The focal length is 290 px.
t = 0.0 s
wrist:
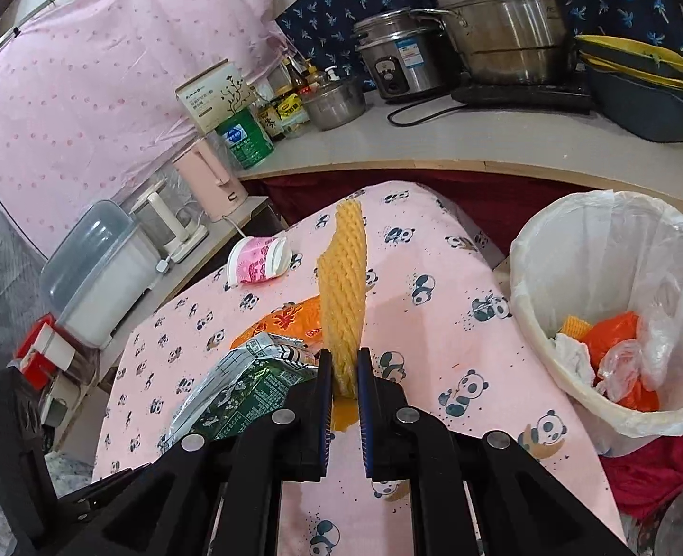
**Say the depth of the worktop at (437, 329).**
Around 23.0 centimeters

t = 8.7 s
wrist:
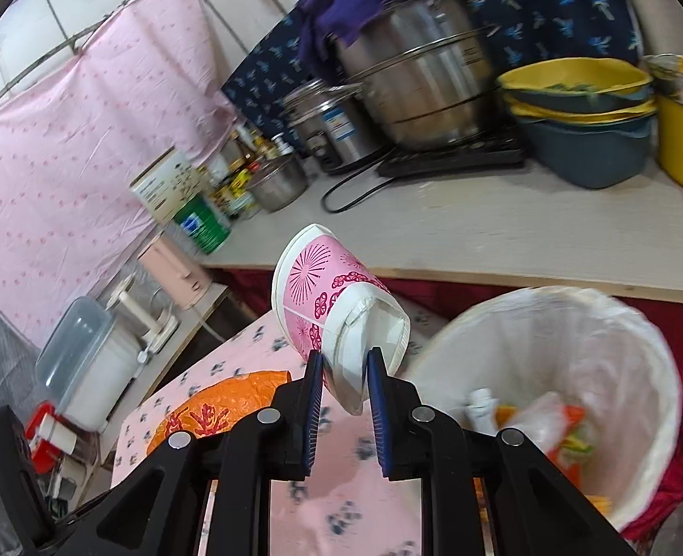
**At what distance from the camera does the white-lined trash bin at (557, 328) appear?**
Around 24.2 centimeters

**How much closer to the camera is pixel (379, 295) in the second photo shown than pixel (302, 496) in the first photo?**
4.9 centimeters

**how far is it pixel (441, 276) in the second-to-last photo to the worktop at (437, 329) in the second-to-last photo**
Around 5.7 centimeters

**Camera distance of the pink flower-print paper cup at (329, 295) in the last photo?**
Around 13.9 centimeters

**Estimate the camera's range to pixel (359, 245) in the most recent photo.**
Around 44.6 centimeters

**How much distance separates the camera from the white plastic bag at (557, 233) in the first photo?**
Around 24.5 centimeters

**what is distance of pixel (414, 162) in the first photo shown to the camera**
Around 40.7 centimeters

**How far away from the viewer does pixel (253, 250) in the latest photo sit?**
Around 69.8 centimeters

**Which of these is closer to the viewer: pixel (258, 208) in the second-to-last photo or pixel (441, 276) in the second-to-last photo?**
Pixel (441, 276) in the second-to-last photo

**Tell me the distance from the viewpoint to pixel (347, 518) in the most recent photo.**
Around 19.0 centimeters

